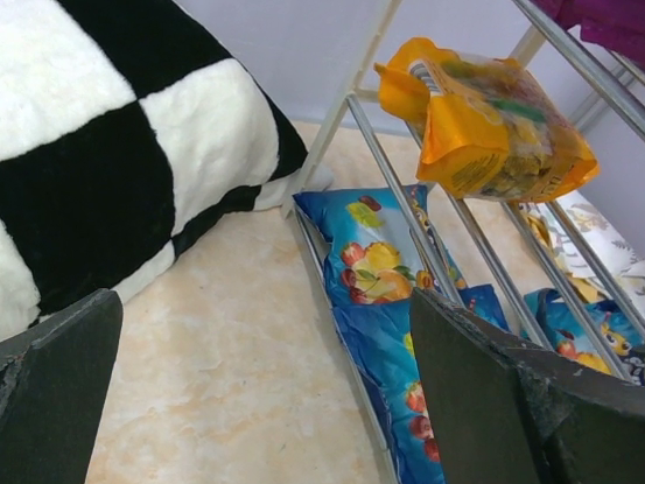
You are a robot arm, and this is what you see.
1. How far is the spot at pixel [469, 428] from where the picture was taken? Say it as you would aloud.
eleven centimetres
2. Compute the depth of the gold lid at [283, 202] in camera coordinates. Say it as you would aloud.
not in the image
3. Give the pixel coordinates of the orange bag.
[485, 121]
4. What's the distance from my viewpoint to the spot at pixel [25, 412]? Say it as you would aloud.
eight centimetres
